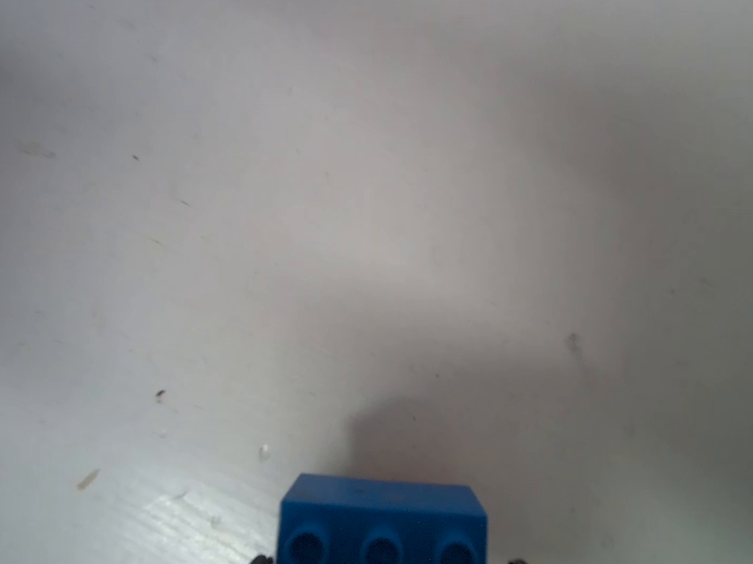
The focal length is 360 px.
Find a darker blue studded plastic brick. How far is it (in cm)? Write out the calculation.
Pixel: (380, 560)
Edges: (278, 549), (485, 556)
Size in the image = √((485 - 278)² + (556 - 549)²) = 207 px
Actual size ≈ 4.5 cm
Depth = focal length · actual size / size in the image = 360 · 4.5 / 207 = 7.8 cm
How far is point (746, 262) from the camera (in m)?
0.113
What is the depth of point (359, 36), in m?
0.106
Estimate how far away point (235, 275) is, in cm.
10.8
